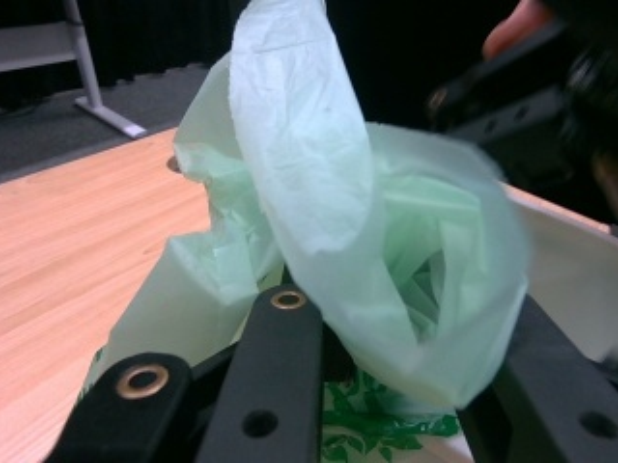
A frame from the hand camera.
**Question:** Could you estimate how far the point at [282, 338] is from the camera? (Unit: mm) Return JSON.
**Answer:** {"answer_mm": 69}

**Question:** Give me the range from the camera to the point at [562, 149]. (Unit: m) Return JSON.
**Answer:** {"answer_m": 0.130}

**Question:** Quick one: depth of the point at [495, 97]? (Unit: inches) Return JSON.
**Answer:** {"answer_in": 5.8}

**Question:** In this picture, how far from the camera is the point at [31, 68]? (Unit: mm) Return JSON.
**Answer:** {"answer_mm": 1906}

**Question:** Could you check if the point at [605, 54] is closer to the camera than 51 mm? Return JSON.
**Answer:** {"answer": false}

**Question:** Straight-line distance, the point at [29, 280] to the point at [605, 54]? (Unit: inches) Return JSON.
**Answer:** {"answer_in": 14.9}

